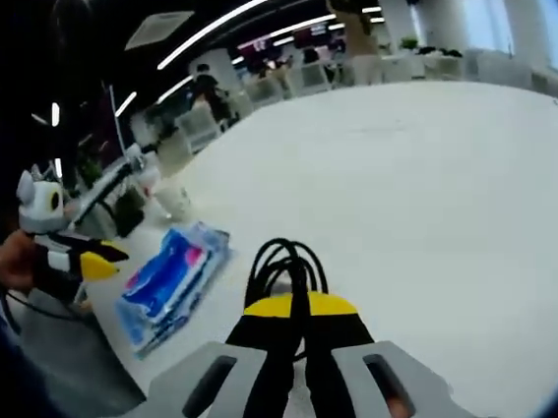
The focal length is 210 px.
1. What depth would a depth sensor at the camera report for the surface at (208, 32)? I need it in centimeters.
280.2 cm
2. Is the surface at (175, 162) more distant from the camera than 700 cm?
No
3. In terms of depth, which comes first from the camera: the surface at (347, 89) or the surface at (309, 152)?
The surface at (309, 152)
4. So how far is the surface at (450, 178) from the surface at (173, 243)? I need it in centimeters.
38.5 cm
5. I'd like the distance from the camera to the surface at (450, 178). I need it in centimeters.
20.8 cm
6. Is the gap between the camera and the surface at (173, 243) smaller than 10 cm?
No
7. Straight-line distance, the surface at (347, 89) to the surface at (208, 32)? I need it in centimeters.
388.0 cm
